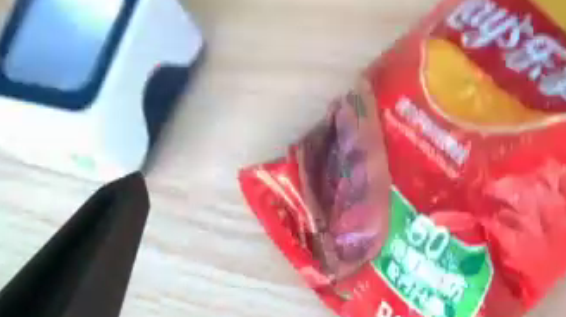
Of the chips bag at (516, 161) and the scanner at (85, 57), the one farther from the camera is the scanner.
The depth of point (68, 298) is 3.4 inches.
The actual distance between the chips bag at (516, 161) and the scanner at (85, 57) is close to 9.2 inches.
Comparing how far point (361, 135) and point (18, 92) are from the camera, the farther is point (18, 92).
Comparing point (540, 243) with point (263, 269), the object at greater depth is point (263, 269).
The segment joining point (540, 243) and point (263, 269) has a length of 5.9 inches.
The camera sees point (104, 145) at a depth of 12.4 inches.
Between point (18, 92) and point (104, 145), the distance is 2.3 inches.
